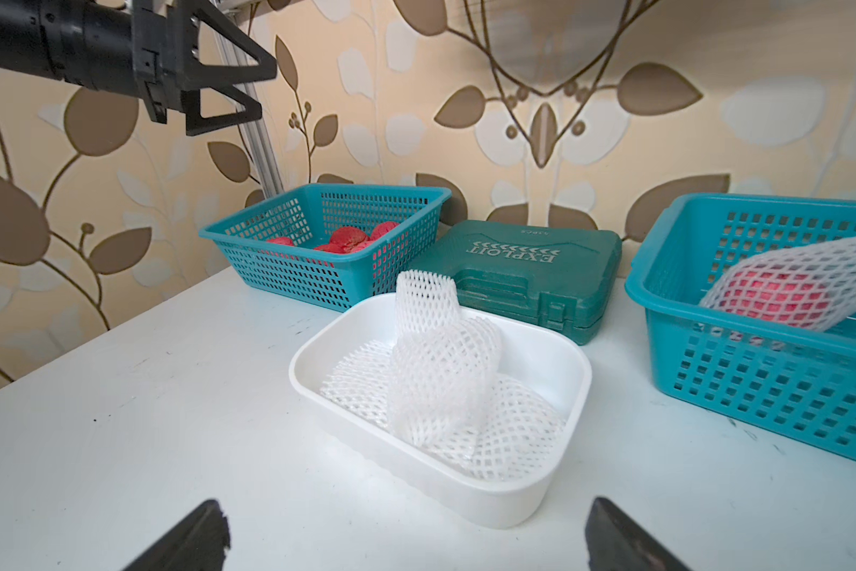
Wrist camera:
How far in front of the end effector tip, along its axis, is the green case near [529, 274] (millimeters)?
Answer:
344
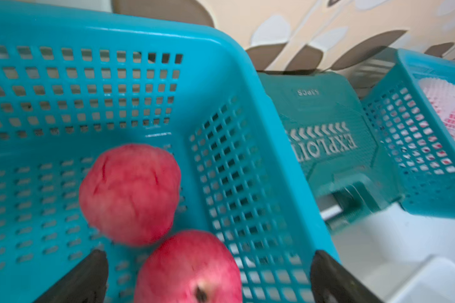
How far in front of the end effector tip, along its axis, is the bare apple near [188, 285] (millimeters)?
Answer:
10
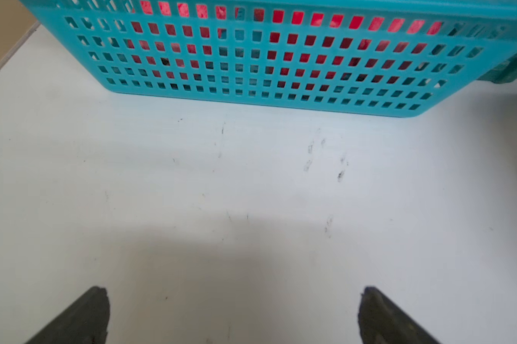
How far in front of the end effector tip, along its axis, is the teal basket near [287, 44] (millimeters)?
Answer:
110
